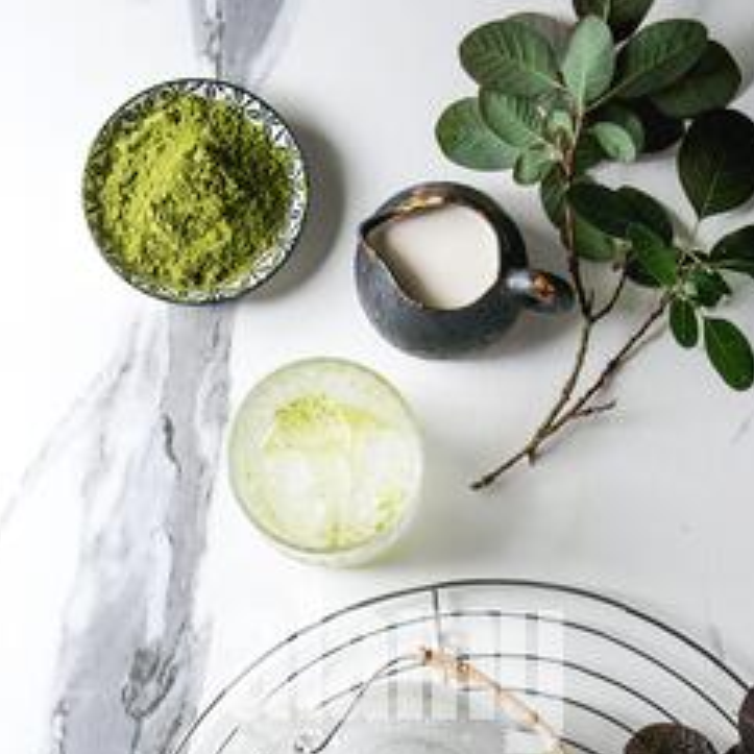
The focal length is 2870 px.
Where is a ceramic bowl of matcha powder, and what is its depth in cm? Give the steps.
Location: (195, 192)
Opposite edges: (145, 92), (248, 292)
Size in the image = √((248 − 145)² + (292 − 92)²) = 225 px
True size ≈ 10.0 cm
Depth = focal length × true size / size in the image = 2870 × 10.0 / 225 = 127.6 cm
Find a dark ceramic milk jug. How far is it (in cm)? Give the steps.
Location: (467, 317)
Opposite edges: (358, 264), (570, 301)
Size in the image = √((570 − 358)² + (301 − 264)²) = 215 px
True size ≈ 9.4 cm
Depth = focal length × true size / size in the image = 2870 × 9.4 / 215 = 125.5 cm
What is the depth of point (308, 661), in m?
1.298
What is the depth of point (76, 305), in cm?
130.9
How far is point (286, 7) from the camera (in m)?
1.307
